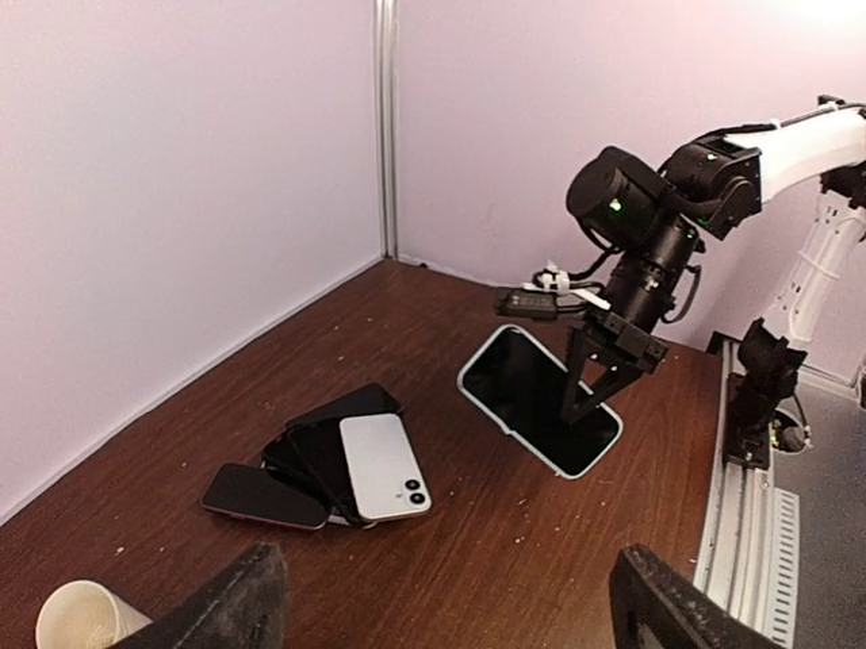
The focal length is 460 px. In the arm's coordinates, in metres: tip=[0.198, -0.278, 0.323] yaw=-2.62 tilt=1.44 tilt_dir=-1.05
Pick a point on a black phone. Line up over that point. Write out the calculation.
Black phone: at (241, 492)
Where the gripper would land: below the image
Error right in the image ~ -0.223 m
Error up in the image ~ 0.232 m
Image right, in the arm's axes = (cos(yaw), sin(yaw)) = (cos(-2.62), sin(-2.62)) = (-0.867, -0.498)
Image up, in the arm's axes = (-sin(yaw), cos(yaw)) = (0.498, -0.867)
Move = error right * image right + error up * image up = -0.223 * (-0.867, -0.498) + 0.232 * (0.498, -0.867) = (0.309, -0.090) m
New position = tip + move = (0.198, -0.278) + (0.309, -0.090) = (0.507, -0.368) m
Distance to move = sqrt(0.309**2 + (-0.090)**2) = 0.322 m
Already lined up (within 0.02 m)? 0.322 >= 0.02, so no
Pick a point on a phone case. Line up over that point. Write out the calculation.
Phone case: at (516, 433)
Where the gripper would land: below the image
Error right in the image ~ 0.059 m
Error up in the image ~ 0.236 m
Image right, in the arm's axes = (cos(yaw), sin(yaw)) = (cos(-2.62), sin(-2.62)) = (-0.867, -0.498)
Image up, in the arm's axes = (-sin(yaw), cos(yaw)) = (0.498, -0.867)
Move = error right * image right + error up * image up = 0.059 * (-0.867, -0.498) + 0.236 * (0.498, -0.867) = (0.066, -0.234) m
New position = tip + move = (0.198, -0.278) + (0.066, -0.234) = (0.264, -0.512) m
Distance to move = sqrt(0.066**2 + (-0.234)**2) = 0.243 m
Already lined up (within 0.02 m)? 0.243 >= 0.02, so no
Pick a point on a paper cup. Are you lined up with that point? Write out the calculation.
Paper cup: at (100, 621)
Where the gripper would land: below the image
Error right in the image ~ -0.310 m
Error up in the image ~ 0.043 m
Image right, in the arm's axes = (cos(yaw), sin(yaw)) = (cos(-2.62), sin(-2.62)) = (-0.867, -0.498)
Image up, in the arm's axes = (-sin(yaw), cos(yaw)) = (0.498, -0.867)
Move = error right * image right + error up * image up = -0.310 * (-0.867, -0.498) + 0.043 * (0.498, -0.867) = (0.290, 0.117) m
New position = tip + move = (0.198, -0.278) + (0.290, 0.117) = (0.488, -0.161) m
Distance to move = sqrt(0.290**2 + 0.117**2) = 0.313 m
Lined up (within 0.02 m)? 0.313 >= 0.02, so no
